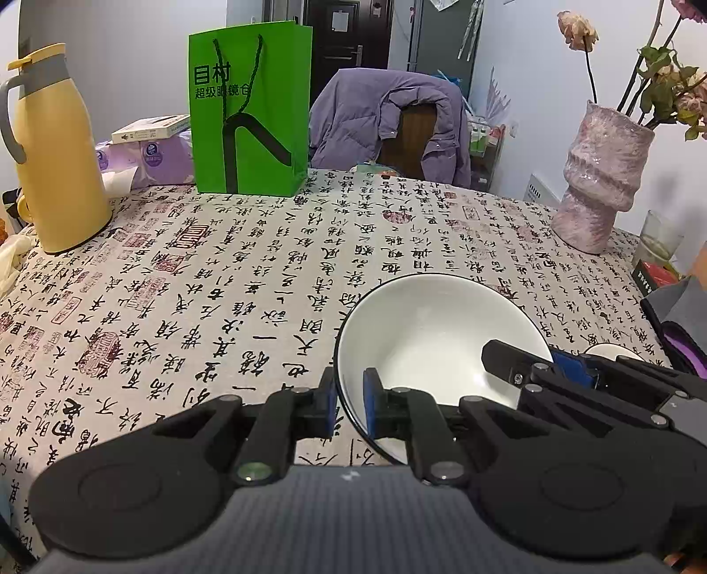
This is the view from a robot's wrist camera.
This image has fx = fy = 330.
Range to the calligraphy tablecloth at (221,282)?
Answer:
About 33.8cm from the camera.
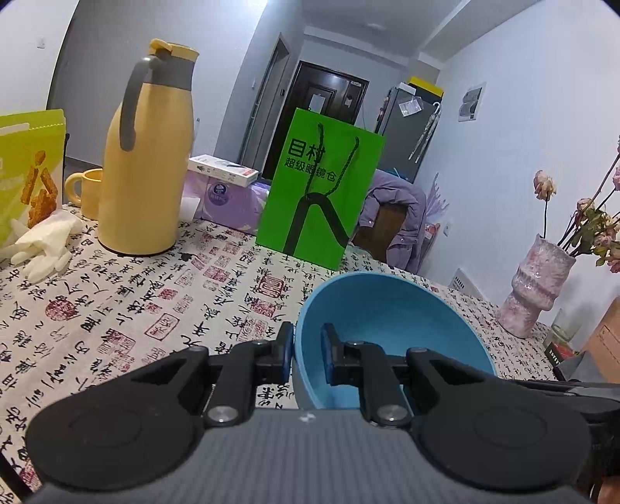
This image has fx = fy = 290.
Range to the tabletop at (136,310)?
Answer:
About 29.9cm from the camera.
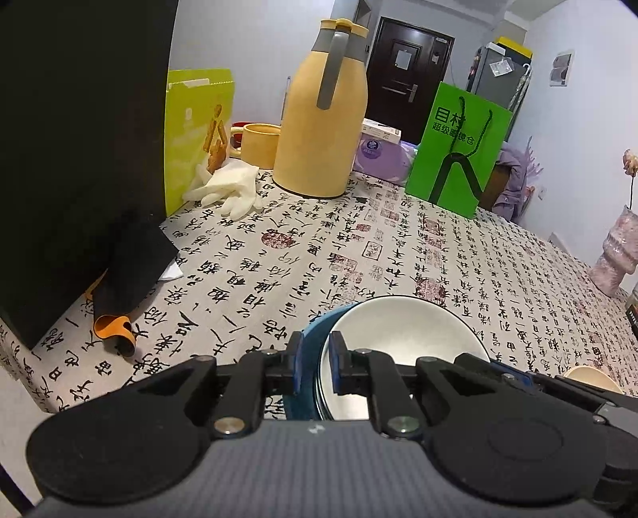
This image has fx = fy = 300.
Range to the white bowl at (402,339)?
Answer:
About 19.6cm from the camera.
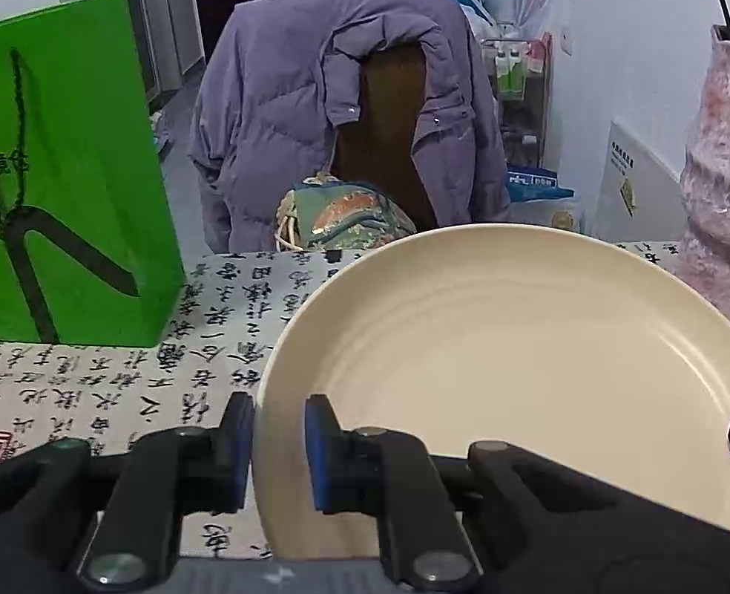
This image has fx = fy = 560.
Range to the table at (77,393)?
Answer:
About 38.5cm from the camera.
